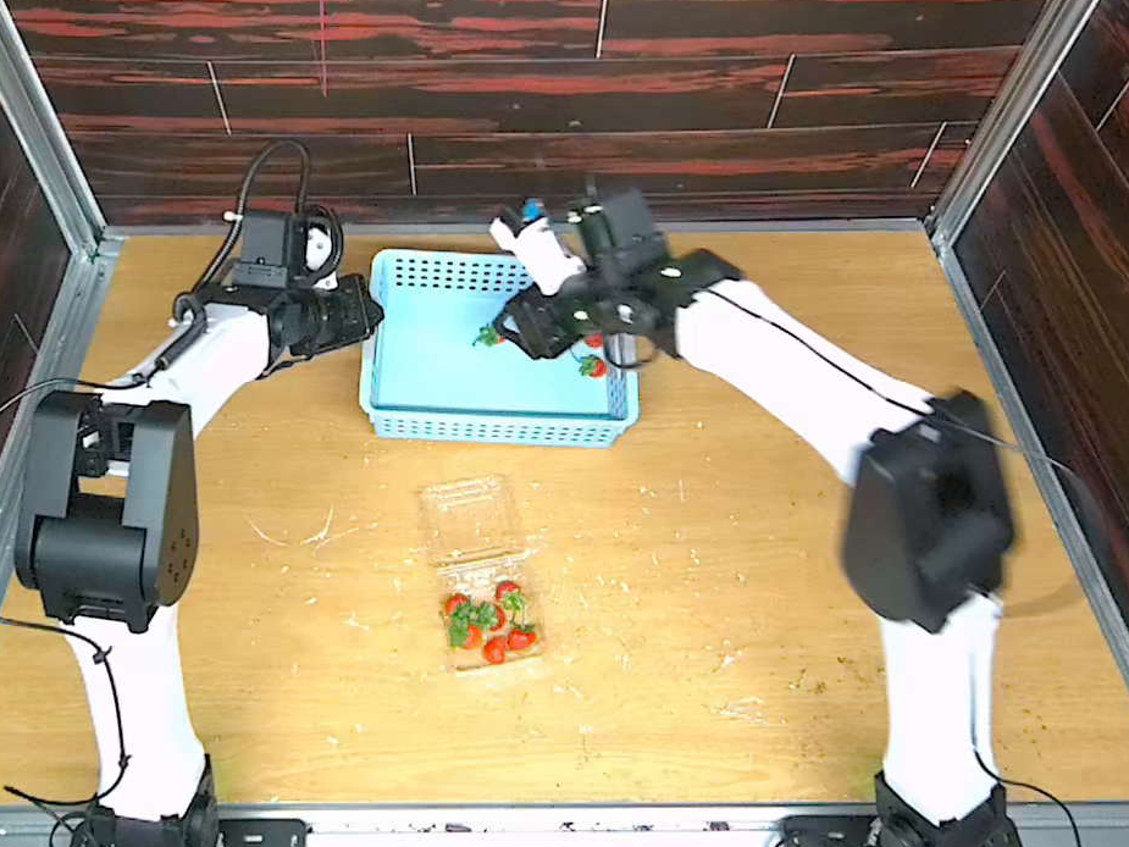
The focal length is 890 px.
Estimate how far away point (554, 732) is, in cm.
82.5
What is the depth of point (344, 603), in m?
0.901
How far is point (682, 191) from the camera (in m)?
1.204
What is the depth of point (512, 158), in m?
1.161
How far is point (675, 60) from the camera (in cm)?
103.3
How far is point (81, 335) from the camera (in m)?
1.145
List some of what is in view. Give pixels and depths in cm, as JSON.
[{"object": "clear plastic clamshell container", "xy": [496, 615], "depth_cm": 87.6}]
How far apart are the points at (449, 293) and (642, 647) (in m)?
0.455
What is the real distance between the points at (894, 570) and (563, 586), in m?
0.429
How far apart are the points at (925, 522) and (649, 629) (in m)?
0.409
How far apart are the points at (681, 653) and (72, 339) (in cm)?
82.5
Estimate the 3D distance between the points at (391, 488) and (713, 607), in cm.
35.7
